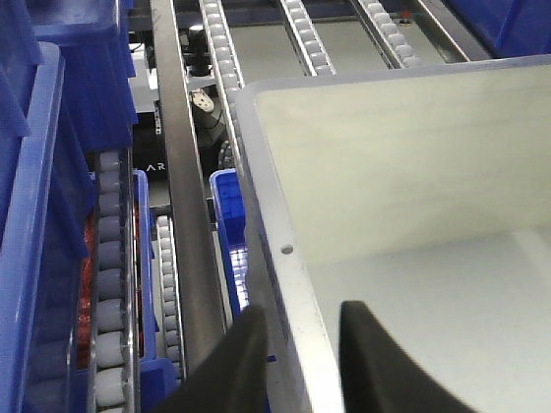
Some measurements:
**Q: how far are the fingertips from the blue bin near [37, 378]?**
around 30.0cm

